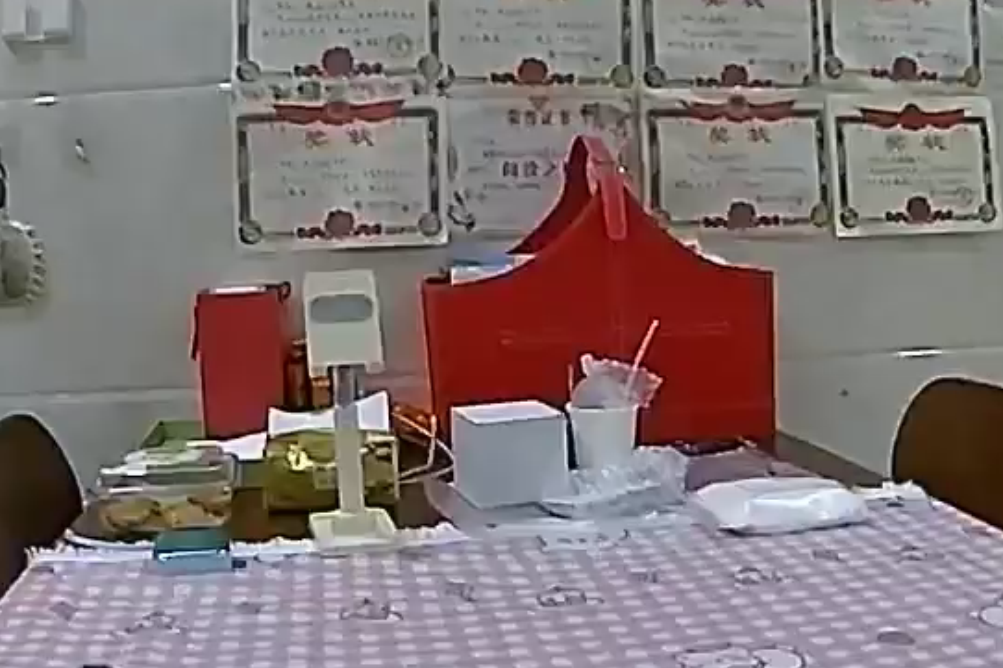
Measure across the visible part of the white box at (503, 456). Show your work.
Real size ≈ 11.6 cm
Opposite edges: (453, 460), (569, 452)
Apparent size = sqrt((569 - 453)^2 + (460 - 452)^2) = 116 px
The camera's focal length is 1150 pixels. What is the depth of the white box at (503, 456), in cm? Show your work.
Distance = focal length * real size / apparent size = 1150 * 11.6 / 116 = 115.0 cm
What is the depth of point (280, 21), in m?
1.403
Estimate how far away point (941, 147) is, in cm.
161.9
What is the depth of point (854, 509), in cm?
98.0
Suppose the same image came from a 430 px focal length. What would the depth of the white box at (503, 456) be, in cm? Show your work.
Distance = focal length * real size / apparent size = 430 * 11.6 / 116 = 43.0 cm
